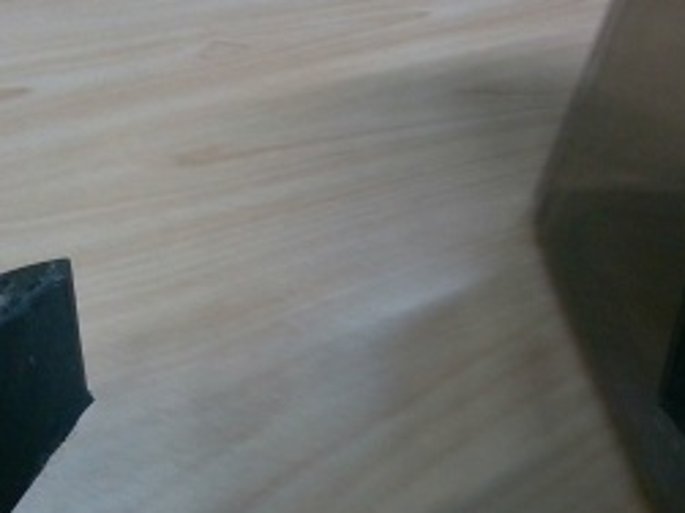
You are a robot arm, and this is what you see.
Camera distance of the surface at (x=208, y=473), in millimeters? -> Roughly 129 mm.
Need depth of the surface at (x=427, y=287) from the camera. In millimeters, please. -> Its depth is about 173 mm.
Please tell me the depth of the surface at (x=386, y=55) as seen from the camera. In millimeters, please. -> Estimated at 252 mm.
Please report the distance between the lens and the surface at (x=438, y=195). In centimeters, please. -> Around 20.0 cm.
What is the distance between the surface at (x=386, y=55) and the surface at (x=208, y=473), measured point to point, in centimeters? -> Best guess: 18.7 cm.
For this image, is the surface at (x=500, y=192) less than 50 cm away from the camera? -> Yes.
